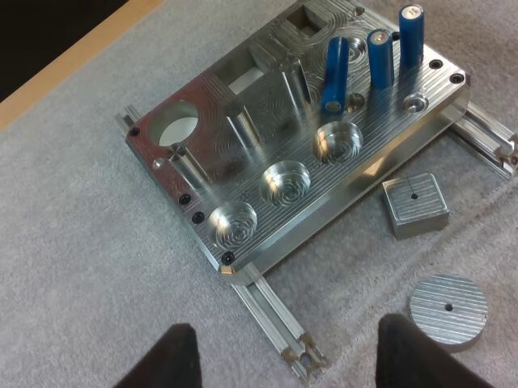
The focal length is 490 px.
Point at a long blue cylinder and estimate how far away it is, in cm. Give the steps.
Location: (337, 65)
Edge pixels: (332, 114), (338, 37)
Size in pixels = √((338 − 332)² + (114 − 37)²) = 77 px
Physical size ≈ 6.6 cm
Depth = focal length × physical size / size in pixels = 490 × 6.6 / 77 = 42.0 cm
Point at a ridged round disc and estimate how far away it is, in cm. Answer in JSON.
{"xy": [448, 305], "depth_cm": 33.8}
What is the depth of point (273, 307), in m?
0.374
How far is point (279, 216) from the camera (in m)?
0.371
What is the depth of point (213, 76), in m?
0.453
